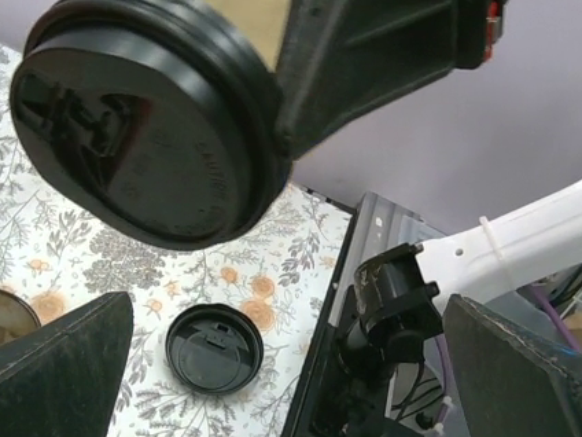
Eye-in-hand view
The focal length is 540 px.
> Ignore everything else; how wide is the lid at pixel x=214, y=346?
Close to 3.6 in.
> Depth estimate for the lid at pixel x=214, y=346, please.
That's 20.3 in.
